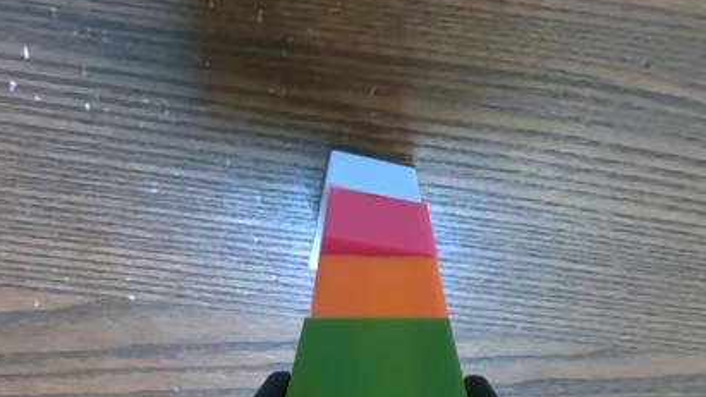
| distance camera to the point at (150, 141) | 6.6 inches |
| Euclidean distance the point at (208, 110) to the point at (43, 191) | 2.3 inches |
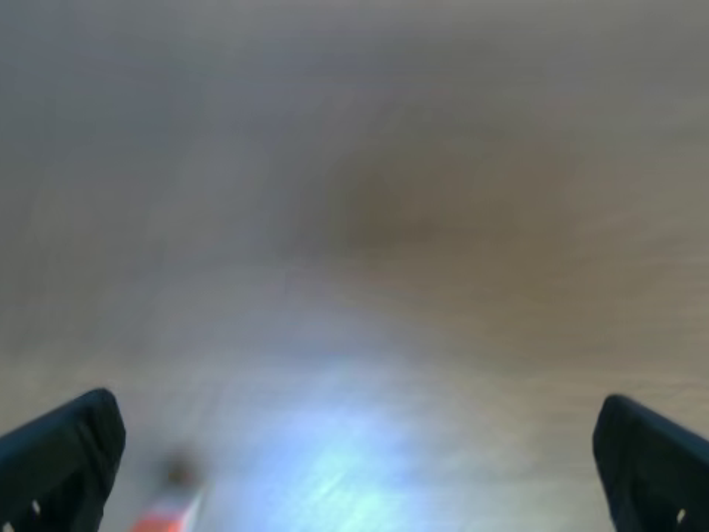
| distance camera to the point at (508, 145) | 16.1 inches |
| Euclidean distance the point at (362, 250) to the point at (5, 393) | 12.0 inches |
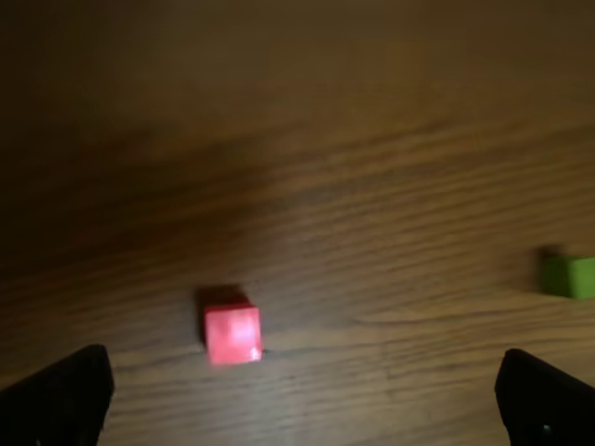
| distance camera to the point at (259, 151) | 9.4 inches |
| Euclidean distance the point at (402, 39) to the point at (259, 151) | 5.0 inches |
